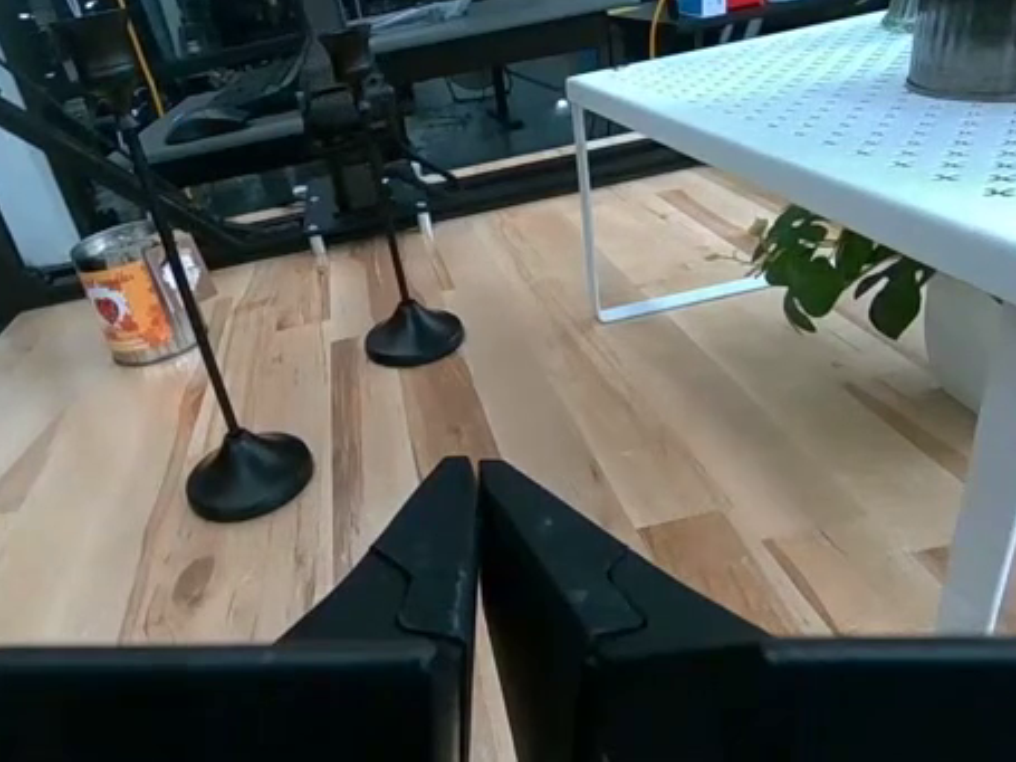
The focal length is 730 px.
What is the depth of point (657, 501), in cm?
33.0
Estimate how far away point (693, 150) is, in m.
0.28
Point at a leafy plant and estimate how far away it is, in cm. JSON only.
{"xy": [816, 258], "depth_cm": 35.0}
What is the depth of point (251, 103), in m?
1.08
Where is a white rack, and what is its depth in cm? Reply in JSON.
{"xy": [974, 182], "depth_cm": 18.7}
